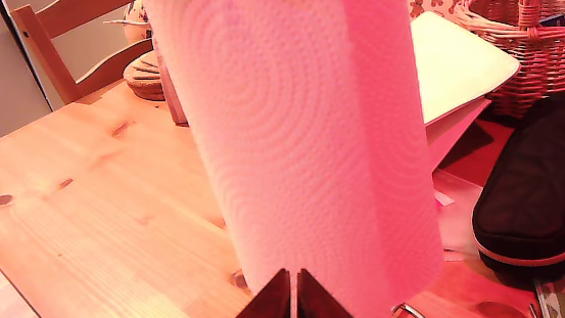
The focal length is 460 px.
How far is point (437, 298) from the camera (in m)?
0.380
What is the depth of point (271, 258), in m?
0.210
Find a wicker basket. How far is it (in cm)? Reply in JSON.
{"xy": [561, 58], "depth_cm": 47.6}
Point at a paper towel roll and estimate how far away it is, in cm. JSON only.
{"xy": [284, 36], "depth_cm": 16.1}
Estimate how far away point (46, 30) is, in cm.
80.3
